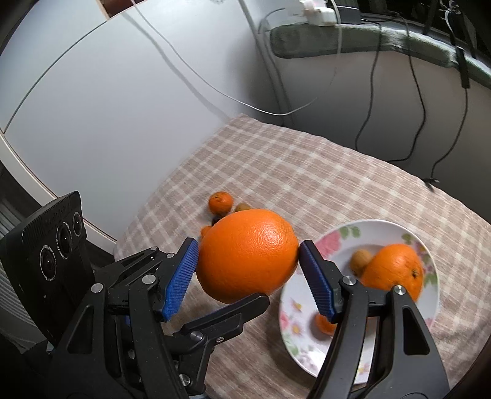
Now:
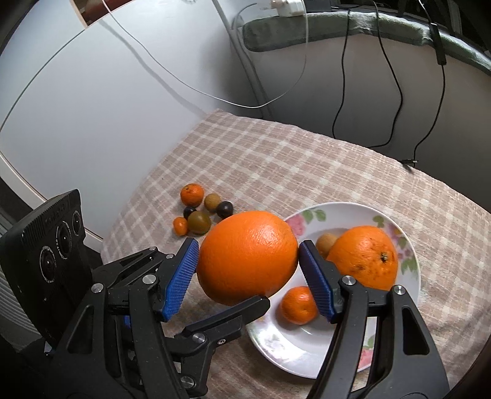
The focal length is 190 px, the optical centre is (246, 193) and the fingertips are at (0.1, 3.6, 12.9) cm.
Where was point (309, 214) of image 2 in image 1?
[345, 231]
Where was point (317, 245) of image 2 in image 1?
[351, 260]
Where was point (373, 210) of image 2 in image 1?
[400, 227]
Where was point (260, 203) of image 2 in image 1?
[293, 216]
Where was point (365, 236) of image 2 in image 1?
[400, 254]
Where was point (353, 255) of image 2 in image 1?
[391, 272]
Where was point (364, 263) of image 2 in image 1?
[399, 279]
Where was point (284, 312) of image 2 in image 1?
[320, 324]
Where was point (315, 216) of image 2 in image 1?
[350, 233]
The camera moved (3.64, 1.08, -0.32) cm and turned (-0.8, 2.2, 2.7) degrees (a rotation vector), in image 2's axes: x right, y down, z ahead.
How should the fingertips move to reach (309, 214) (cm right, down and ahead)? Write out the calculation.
In image 1: (345, 231)
Lens distortion: too large to triangulate
Depth by eye ≈ 19.1 cm
Right of the camera ≈ 6.5 cm
Down from the camera ≈ 2.2 cm
Offset = (right, down, depth) − fingertips = (6.5, 2.2, 19.1) − (0.1, 3.6, 12.9) = (6.4, -1.4, 6.2) cm
Between the fingers? no
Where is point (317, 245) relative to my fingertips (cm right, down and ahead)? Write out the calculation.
In image 1: (351, 260)
Lens distortion: too large to triangulate
Depth by eye ≈ 17.7 cm
Right of the camera ≈ 7.1 cm
Down from the camera ≈ 5.2 cm
Offset = (right, down, depth) − fingertips = (7.1, 5.2, 17.7) − (0.1, 3.6, 12.9) = (7.0, 1.6, 4.8) cm
Between the fingers? no
